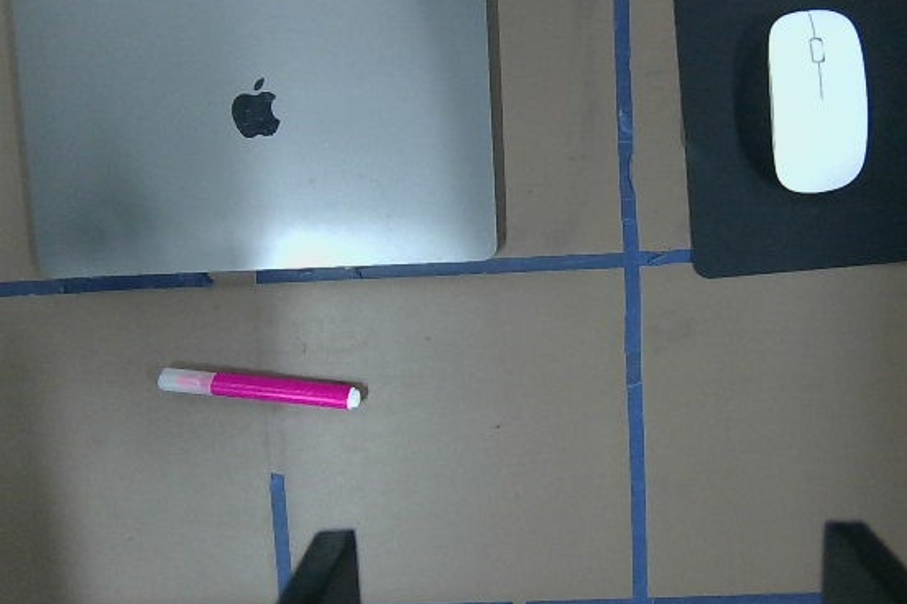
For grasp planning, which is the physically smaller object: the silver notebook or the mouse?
The mouse.
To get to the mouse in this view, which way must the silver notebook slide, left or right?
Right.
